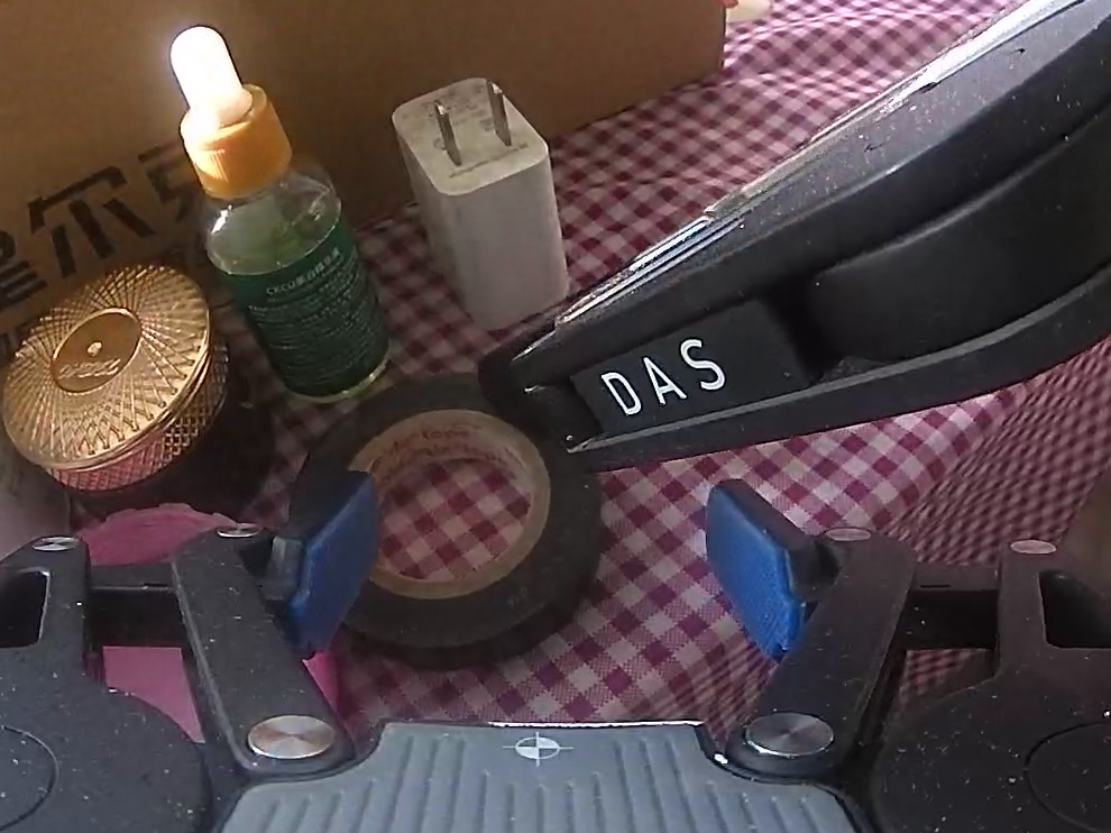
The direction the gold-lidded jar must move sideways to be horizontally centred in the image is right.
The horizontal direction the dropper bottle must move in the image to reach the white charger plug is right.
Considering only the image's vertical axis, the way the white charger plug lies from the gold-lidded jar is up.
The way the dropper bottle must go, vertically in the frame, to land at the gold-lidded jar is down.
